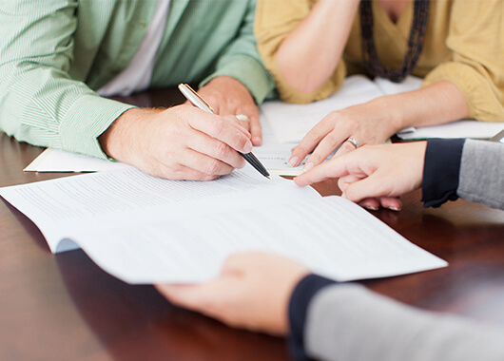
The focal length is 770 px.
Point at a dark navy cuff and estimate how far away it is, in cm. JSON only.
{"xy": [441, 171], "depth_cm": 64.0}
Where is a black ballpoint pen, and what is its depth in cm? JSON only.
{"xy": [209, 109], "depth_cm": 73.5}
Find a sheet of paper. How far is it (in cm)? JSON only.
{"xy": [271, 231], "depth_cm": 58.7}
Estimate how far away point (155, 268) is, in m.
0.54
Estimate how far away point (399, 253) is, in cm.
58.7
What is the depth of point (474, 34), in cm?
92.9
